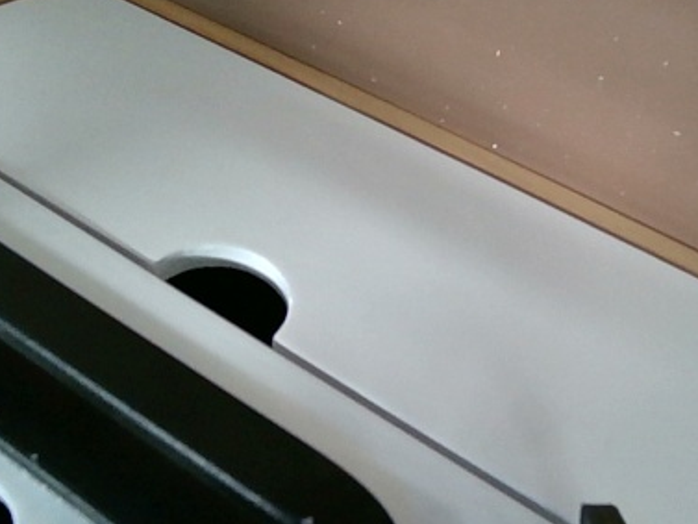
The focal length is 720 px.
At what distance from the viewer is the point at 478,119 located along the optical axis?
0.785 feet

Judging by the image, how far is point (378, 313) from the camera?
0.187 metres

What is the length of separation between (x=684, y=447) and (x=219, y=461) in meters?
0.111

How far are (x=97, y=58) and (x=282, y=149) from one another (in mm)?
80

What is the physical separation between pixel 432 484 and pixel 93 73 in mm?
182

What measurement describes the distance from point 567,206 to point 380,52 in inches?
3.30

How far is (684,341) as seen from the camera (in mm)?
187

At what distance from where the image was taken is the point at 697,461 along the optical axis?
16.1 cm

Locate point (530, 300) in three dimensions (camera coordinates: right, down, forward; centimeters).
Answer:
(5.0, 1.1, 19.4)

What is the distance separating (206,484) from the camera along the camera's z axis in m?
0.127

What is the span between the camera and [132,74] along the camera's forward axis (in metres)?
0.254

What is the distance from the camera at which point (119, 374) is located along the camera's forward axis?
133 mm

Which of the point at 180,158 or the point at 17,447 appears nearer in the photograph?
the point at 17,447

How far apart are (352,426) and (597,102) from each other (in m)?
0.123

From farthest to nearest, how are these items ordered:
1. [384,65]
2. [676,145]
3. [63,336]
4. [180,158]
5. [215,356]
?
[384,65] > [180,158] > [676,145] > [215,356] > [63,336]

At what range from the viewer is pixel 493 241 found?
21.0cm

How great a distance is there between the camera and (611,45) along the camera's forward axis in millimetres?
198

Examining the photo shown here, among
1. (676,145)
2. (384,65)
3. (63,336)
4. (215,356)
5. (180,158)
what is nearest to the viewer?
(63,336)

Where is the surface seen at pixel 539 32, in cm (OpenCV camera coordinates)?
(5.7, -6.9, 20.9)

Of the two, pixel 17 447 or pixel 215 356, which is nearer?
pixel 17 447

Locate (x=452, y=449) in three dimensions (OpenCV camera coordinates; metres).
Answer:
(0.023, 0.042, 0.160)

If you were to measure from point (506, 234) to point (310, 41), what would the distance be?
0.108 m

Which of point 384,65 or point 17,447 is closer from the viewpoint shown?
point 17,447
